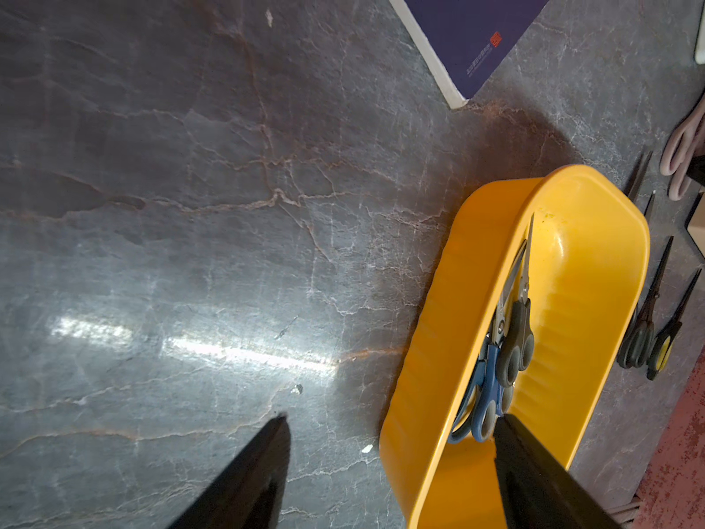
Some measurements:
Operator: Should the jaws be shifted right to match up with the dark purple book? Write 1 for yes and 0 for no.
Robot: 1
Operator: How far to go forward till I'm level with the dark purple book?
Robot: 13.7 centimeters
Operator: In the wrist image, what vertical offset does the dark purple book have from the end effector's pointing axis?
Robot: up: 11.9 centimeters
